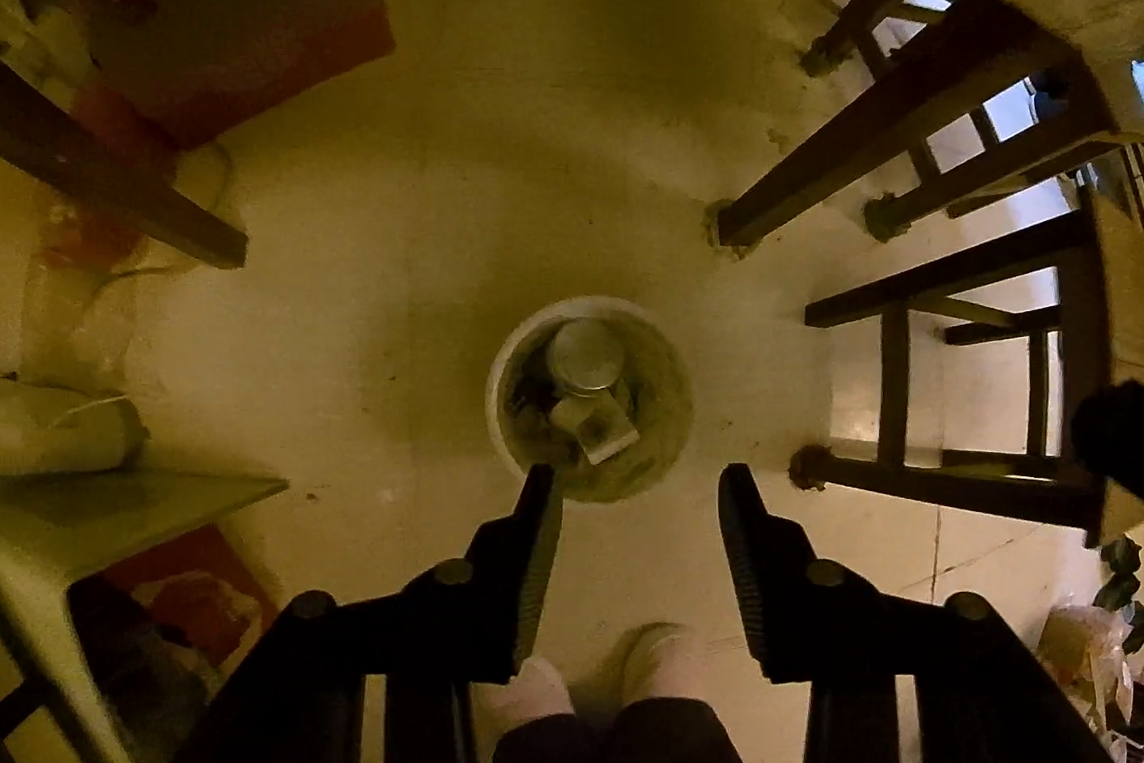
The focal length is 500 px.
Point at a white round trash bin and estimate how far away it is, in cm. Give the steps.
Pixel: (625, 481)
Edges: (527, 319), (649, 487)
Size in pixels = √((649 − 527)² + (487 − 319)²) = 208 px
Actual size ≈ 17.4 cm
Distance from the camera = focal length × actual size ÷ size in pixels = 500 × 17.4 ÷ 208 = 41.8 cm
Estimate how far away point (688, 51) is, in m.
0.608
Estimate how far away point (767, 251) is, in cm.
61.1
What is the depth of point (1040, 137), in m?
0.372
